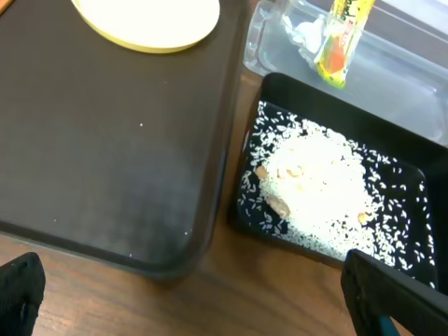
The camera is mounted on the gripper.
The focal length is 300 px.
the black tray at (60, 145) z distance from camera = 11.0 in
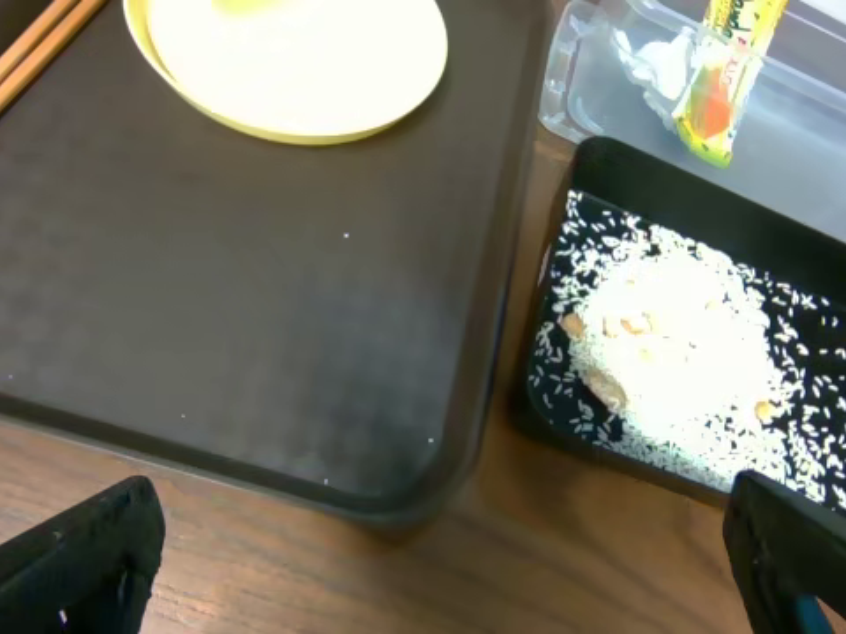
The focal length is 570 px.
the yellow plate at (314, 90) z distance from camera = 13.4 in
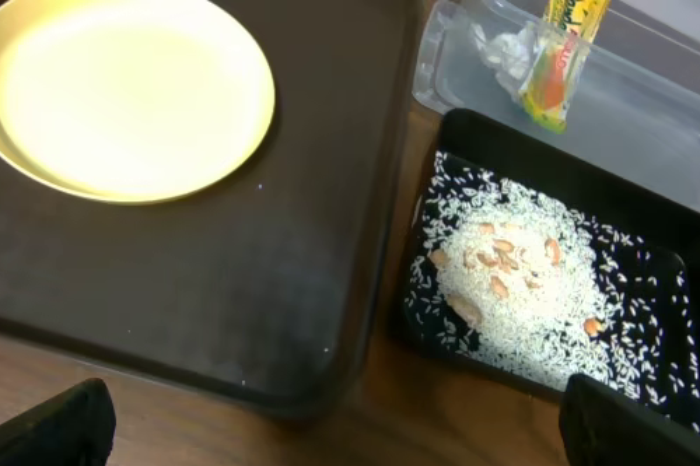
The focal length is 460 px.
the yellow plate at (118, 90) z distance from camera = 12.2 in
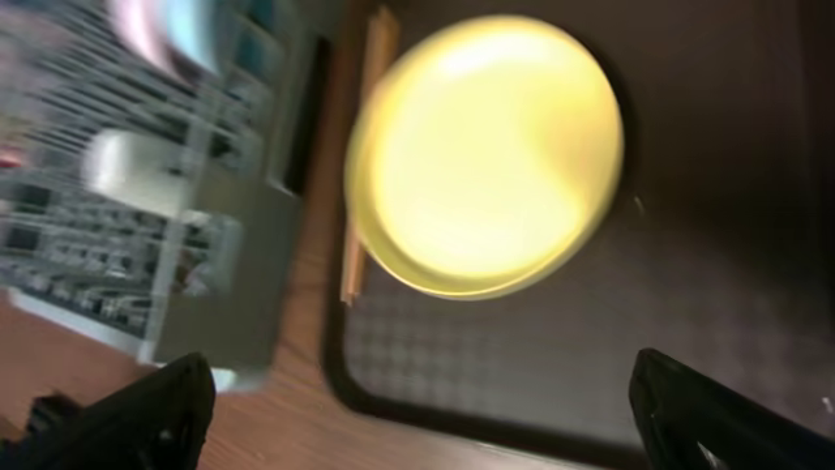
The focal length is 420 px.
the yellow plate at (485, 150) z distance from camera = 11.5 in
